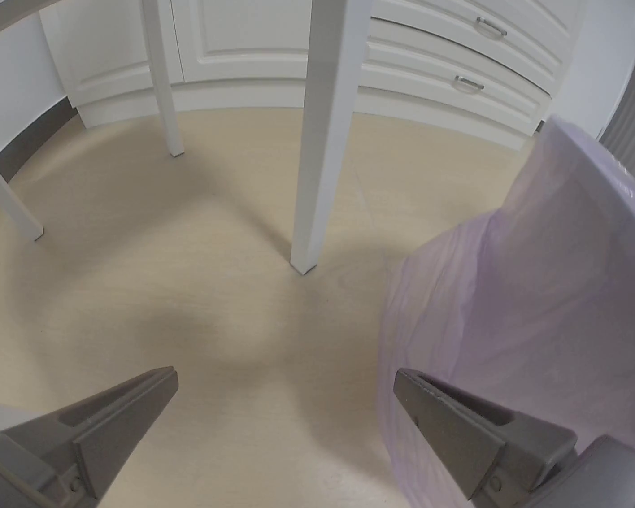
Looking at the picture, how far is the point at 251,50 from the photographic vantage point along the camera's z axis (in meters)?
0.44

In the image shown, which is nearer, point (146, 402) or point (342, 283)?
point (146, 402)

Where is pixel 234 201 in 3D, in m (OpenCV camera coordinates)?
(-0.128, -0.083, 0.342)

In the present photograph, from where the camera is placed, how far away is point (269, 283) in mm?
269

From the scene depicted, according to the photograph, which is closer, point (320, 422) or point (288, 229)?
point (320, 422)

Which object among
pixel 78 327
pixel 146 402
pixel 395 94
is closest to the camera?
pixel 146 402

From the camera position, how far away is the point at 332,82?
0.385 feet

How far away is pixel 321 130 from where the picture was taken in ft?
0.47

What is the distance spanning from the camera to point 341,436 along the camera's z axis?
187 millimetres

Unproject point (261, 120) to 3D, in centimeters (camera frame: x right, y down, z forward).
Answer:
(-13.2, -33.4, 52.2)

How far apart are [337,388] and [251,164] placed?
38.6 centimetres

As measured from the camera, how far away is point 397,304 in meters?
0.28

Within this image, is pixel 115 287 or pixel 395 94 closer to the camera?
pixel 115 287

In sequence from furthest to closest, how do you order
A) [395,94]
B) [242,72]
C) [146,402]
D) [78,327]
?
[395,94] > [242,72] > [78,327] > [146,402]

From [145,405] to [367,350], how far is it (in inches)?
8.75

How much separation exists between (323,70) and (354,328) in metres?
0.24

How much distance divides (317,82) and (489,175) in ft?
2.06

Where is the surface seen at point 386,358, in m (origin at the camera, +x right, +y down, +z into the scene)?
(0.078, 0.113, 0.238)

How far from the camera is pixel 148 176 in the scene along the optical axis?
0.36m

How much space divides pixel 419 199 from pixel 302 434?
1.332ft

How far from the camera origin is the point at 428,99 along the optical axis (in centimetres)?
59.2

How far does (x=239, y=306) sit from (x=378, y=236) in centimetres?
21.9

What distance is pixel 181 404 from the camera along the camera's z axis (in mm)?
176
